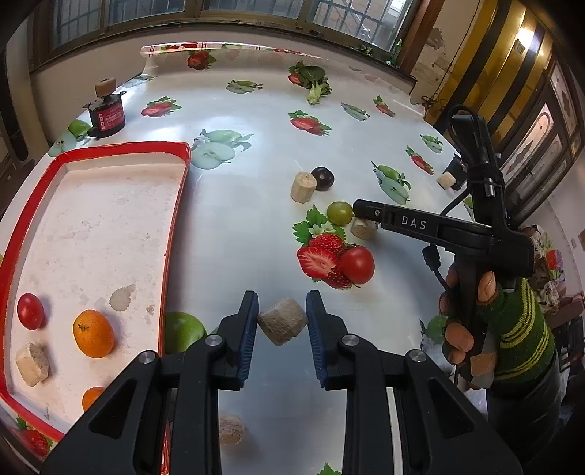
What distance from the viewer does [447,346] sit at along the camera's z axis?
13.9 centimetres

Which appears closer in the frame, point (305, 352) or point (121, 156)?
point (305, 352)

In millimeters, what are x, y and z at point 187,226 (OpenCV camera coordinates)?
(-88, -12, 197)

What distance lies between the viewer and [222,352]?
0.249 ft

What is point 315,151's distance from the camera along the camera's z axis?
1.018 ft

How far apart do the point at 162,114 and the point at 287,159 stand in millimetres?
231

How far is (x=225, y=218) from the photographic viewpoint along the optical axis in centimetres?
21.2

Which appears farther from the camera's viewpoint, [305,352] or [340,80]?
[340,80]

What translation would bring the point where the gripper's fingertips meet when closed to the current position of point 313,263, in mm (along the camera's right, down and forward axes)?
(30, -12, 76)

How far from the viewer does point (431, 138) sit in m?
0.515

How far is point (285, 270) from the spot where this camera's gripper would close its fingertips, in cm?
6.7

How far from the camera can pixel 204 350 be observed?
0.073 metres

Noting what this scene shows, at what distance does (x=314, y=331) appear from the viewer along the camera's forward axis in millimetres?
93

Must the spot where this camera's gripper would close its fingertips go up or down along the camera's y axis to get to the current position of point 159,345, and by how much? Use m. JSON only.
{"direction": "down", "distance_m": 0.031}

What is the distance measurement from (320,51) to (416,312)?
52.57 inches

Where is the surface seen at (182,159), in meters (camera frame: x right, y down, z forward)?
(-0.113, -0.092, 0.229)

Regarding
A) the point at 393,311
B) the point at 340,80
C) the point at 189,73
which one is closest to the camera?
the point at 393,311

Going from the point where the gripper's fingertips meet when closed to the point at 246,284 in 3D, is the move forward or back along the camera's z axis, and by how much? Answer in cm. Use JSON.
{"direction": "forward", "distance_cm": 5.1}

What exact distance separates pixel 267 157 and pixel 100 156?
0.220m

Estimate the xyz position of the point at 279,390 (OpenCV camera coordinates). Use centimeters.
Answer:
(-0.1, 11.2, 14.0)

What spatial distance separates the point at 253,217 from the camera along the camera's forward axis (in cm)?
22.0

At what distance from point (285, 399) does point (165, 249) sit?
15.7cm

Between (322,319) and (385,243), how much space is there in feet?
0.599

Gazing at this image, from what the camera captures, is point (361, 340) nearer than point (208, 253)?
Yes

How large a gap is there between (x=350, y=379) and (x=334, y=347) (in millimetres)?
15

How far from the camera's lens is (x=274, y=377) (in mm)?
145

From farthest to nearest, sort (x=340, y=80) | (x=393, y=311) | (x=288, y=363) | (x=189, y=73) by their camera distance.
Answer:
(x=340, y=80) → (x=189, y=73) → (x=393, y=311) → (x=288, y=363)
